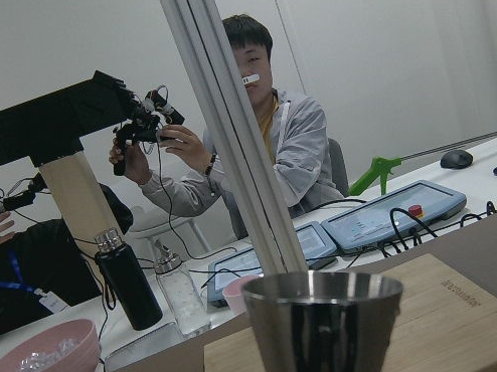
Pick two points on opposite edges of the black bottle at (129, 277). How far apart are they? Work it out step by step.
Physical span ≈ 7.1 cm
Opposite edges: (111, 287), (142, 271)
Span in the image = √((142 − 111)² + (287 − 271)²) = 35 px
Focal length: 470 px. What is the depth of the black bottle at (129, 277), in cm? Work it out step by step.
Distance = focal length × physical span / span in the image = 470 × 7.1 / 35 = 95.3 cm
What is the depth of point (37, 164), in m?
1.152
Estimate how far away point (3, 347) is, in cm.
122.1
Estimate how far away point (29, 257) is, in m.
1.477
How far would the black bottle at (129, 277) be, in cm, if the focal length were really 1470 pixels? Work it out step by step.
Distance = focal length × physical span / span in the image = 1470 × 7.1 / 35 = 298.2 cm
